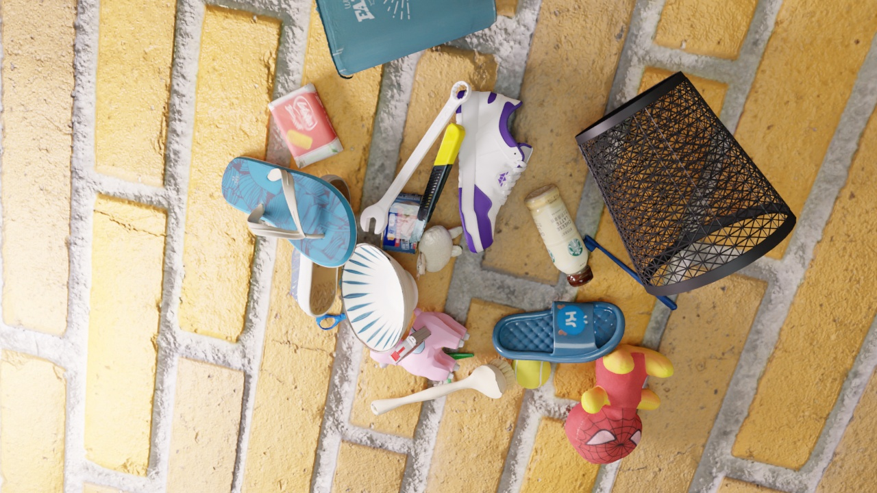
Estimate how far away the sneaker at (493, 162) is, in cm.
94.9
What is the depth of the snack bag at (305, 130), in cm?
98.4
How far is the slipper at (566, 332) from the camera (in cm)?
100.4
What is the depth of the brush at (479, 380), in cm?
107.2
